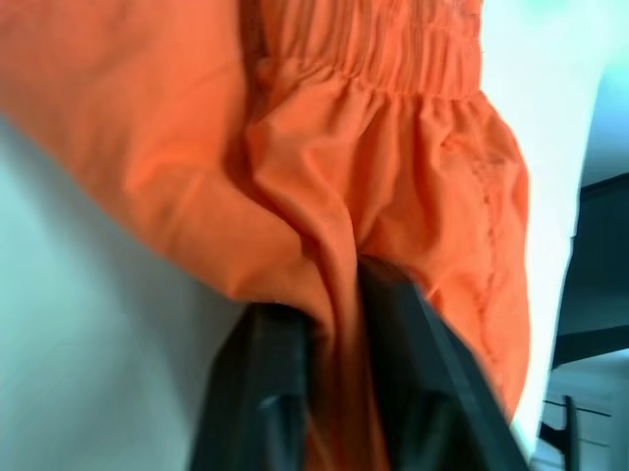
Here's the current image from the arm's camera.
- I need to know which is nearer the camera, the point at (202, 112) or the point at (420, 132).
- the point at (202, 112)
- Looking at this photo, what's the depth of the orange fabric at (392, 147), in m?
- 0.100 metres
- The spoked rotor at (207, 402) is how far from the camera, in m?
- no spoked rotor visible
